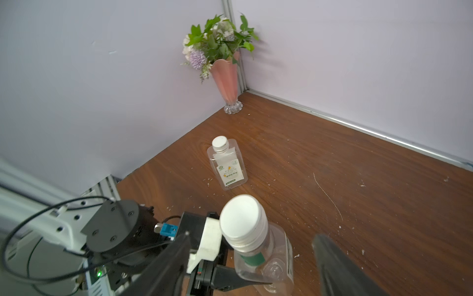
Question: Fingertips: closer than 0.67 m to the white cap at <220, 142>?
Answer: Yes.

